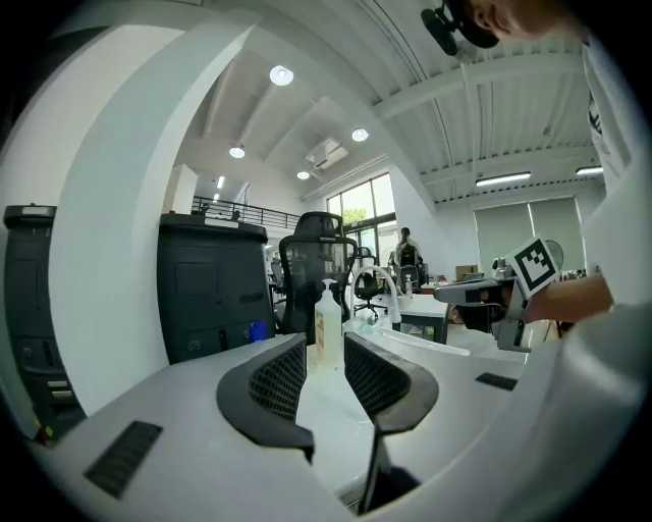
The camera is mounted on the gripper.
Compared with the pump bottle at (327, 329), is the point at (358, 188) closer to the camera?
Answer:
No
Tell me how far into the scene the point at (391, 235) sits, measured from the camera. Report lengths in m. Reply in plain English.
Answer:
From the lens, the point at (391, 235) is about 5.104 m away.
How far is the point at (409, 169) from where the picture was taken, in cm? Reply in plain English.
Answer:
Measured from the camera, the point at (409, 169) is 217.1 cm away.
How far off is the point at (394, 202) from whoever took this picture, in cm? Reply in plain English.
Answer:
Seen from the camera, the point at (394, 202) lies at a depth of 488.4 cm.
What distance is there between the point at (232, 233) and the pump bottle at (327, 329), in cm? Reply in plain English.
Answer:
distance from the point at (232, 233) to the pump bottle at (327, 329) is roughly 53.0 cm
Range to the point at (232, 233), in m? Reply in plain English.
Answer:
In camera coordinates, the point at (232, 233) has a depth of 0.579 m.
